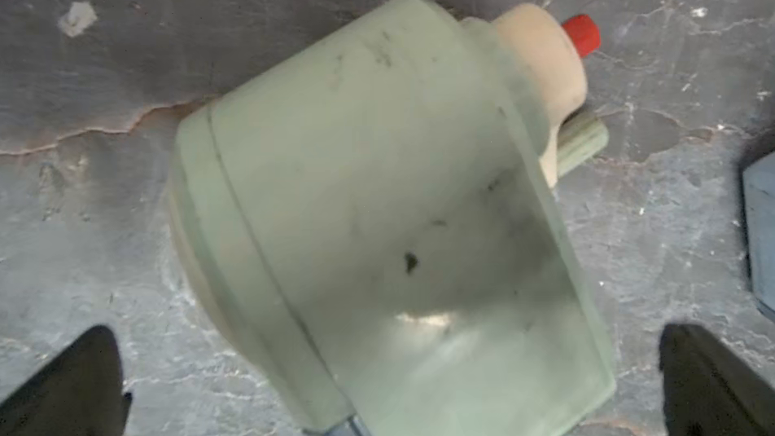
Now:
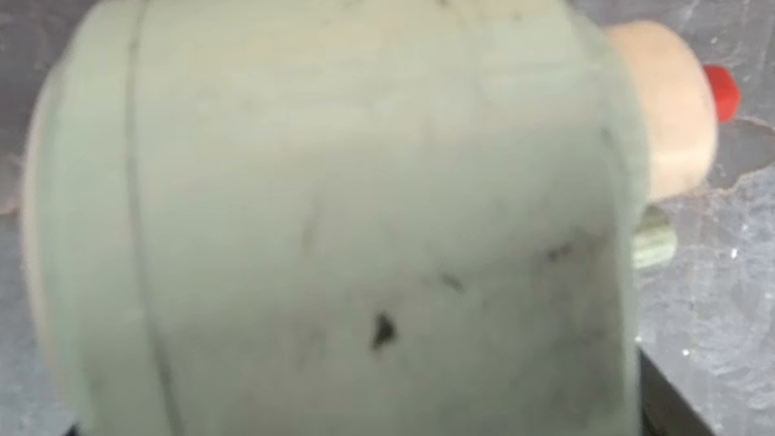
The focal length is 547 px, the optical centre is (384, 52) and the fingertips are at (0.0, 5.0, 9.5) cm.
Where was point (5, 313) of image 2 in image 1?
[113, 209]
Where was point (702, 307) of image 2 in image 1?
[616, 250]
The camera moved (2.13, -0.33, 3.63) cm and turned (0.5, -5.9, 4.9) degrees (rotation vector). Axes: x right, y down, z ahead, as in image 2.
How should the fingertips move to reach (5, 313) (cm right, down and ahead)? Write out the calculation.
Same point in image 1: (113, 209)
Lens distortion: small
With the camera's turn undone = (113, 209) rotated by (-0.5, 5.9, -4.9) degrees = (193, 227)
Parallax in x = 193 - 5 = 188 px
Pixels from centre = 193 - 384 = -191 px
Depth = (focal length * move right - pixels from centre * move ahead) / parallax = (547 * 2.13 - (-191) * 3.63) / 188 = (1165.11 - (-693.33)) / 188 = 1858.44 / 188 = 9.9 cm
Right of the camera ~ -6.9 cm
Down from the camera ~ 4.4 cm
Offset = (right, down, depth) - fingertips = (-6.9, 4.4, 9.9) - (0.0, 5.0, 9.5) = (-6.9, -0.6, 0.4) cm
Would closing now pinch that exact spot? no
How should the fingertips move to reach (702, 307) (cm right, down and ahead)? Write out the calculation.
Same point in image 1: (616, 250)
Lens distortion: small
With the camera's turn undone = (616, 250) rotated by (-0.5, 5.9, -4.9) degrees = (704, 242)
Parallax in y = 242 - 307 = -65 px
Pixels from centre = 242 - 52 = 190 px
Depth = (focal length * move down - pixels from centre * move ahead) / parallax = (547 * (-0.33) - 190 * 3.63) / (-65) = (-180.51 - 689.7) / (-65) = -870.21 / (-65) = 13.4 cm
Right of the camera ~ 7.8 cm
Down from the camera ~ 5.9 cm
Offset = (right, down, depth) - fingertips = (7.8, 5.9, 13.4) - (0.0, 5.0, 9.5) = (7.8, 0.9, 3.9) cm
Would closing now pinch that exact spot? no
